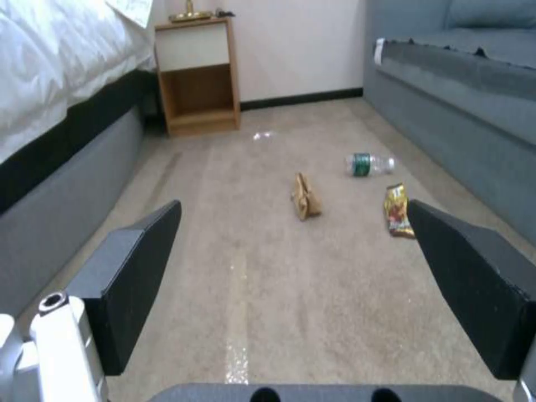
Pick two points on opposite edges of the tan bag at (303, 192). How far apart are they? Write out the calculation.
Real size ≈ 14.4 cm
Opposite edges: (296, 174), (312, 215)
Size in pixels = √((312 − 296)² + (215 − 174)²) = 44 px
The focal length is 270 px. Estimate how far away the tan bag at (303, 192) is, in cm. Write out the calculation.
Distance from the camera = focal length × real size / size in pixels = 270 × 14.4 / 44 = 88.4 cm
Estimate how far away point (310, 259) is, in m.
0.706
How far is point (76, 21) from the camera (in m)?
0.847
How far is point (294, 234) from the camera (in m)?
0.790
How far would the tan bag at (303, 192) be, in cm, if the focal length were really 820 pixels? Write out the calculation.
Distance from the camera = focal length × real size / size in pixels = 820 × 14.4 / 44 = 268.4 cm
